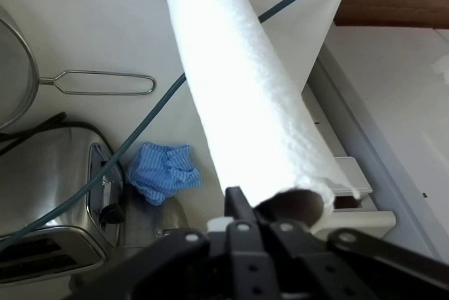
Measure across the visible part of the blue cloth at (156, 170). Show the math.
Real size ~ 11.2 cm
Opposite edges: (131, 183), (188, 156)
Size in the image = sqrt((188 - 131)**2 + (183 - 156)**2) = 63 px
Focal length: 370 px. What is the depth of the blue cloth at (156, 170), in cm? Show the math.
Distance = focal length * real size / size in the image = 370 * 11.2 / 63 = 65.8 cm
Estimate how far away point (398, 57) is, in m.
1.342
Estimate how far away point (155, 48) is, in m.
0.489
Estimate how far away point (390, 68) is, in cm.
127.5
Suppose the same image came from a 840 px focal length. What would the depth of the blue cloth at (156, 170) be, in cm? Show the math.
Distance = focal length * real size / size in the image = 840 * 11.2 / 63 = 149.3 cm
